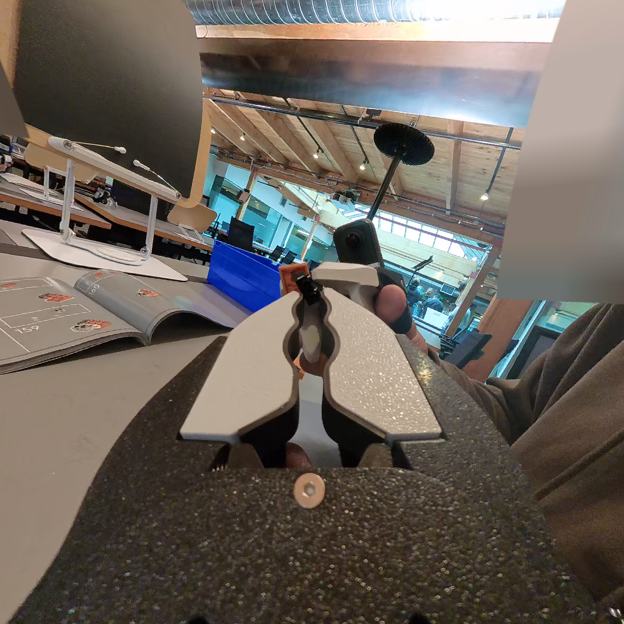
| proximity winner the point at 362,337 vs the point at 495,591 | point at 495,591 |
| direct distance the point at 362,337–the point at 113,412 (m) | 0.190 |
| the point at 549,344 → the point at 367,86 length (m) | 2.471 |
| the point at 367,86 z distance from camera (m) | 2.227 |
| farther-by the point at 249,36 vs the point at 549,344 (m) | 1.922 |
